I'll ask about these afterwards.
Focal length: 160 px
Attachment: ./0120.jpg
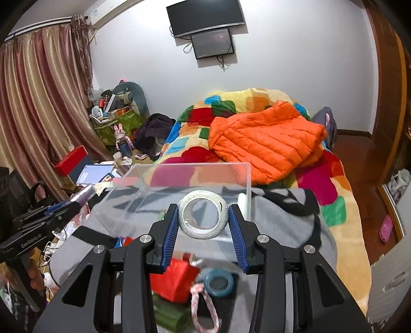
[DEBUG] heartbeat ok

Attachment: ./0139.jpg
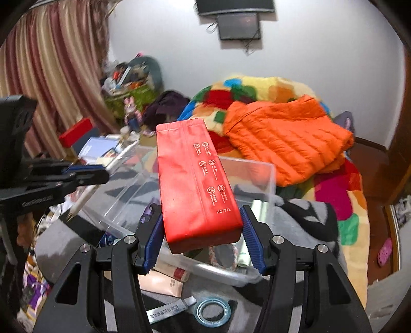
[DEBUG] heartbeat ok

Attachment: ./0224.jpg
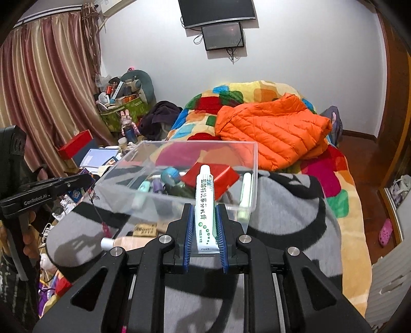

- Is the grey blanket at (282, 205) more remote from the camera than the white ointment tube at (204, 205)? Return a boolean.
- True
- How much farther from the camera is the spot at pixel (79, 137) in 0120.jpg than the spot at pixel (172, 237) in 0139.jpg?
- 135.9 cm
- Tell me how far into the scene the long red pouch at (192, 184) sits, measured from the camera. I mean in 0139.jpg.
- Approx. 11.9 cm
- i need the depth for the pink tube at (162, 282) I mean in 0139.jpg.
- Approx. 15.5 cm
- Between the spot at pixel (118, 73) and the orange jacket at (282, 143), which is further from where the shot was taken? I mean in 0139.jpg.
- The spot at pixel (118, 73)
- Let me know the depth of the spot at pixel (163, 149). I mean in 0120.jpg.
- Approx. 89.3 cm
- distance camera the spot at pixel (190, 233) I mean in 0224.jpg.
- Approx. 8.9 cm
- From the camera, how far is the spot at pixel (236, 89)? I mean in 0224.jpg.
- Approx. 83.7 cm
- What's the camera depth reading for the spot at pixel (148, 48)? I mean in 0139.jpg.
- Approx. 140.1 cm
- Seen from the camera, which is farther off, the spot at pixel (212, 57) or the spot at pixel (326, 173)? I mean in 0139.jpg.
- The spot at pixel (212, 57)
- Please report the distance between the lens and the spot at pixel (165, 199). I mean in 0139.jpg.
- Approx. 11.3 cm
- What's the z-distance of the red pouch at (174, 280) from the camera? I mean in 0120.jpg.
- Approx. 15.3 cm
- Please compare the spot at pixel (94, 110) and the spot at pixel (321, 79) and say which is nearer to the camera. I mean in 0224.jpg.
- The spot at pixel (321, 79)
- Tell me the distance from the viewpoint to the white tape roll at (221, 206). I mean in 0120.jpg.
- Approx. 11.4 cm
